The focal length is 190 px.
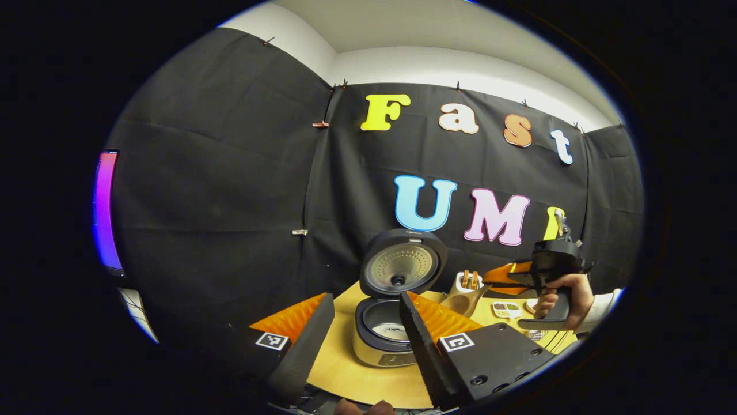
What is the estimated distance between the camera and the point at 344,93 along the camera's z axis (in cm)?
107.6

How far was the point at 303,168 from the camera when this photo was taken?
1007 millimetres

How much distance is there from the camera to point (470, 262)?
85.2 centimetres

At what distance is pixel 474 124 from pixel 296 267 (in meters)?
1.430

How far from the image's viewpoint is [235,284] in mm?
605

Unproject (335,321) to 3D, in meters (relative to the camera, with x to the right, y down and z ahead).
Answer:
(-0.118, 0.447, 0.544)

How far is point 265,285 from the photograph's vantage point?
0.775 m

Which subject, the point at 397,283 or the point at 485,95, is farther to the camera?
the point at 485,95

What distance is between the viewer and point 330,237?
107.1 centimetres

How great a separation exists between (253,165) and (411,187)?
79.5 centimetres

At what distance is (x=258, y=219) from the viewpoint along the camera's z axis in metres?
0.750

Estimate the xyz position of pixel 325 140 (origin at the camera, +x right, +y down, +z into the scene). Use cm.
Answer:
(-28.1, -51.8, 109.2)

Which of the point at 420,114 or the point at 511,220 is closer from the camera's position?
the point at 511,220

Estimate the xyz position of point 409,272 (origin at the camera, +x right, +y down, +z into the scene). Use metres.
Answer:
(0.116, 0.199, 0.495)

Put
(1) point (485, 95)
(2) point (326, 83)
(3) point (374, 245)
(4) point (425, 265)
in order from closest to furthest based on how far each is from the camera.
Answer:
1. (3) point (374, 245)
2. (4) point (425, 265)
3. (1) point (485, 95)
4. (2) point (326, 83)

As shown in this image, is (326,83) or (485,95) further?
(326,83)

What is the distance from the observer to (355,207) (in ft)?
3.410

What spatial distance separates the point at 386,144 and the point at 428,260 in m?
0.790

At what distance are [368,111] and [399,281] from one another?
1103mm

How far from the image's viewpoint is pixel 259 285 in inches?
29.35

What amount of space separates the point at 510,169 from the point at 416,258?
82.8 cm

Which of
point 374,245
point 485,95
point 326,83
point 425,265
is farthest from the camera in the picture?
point 326,83
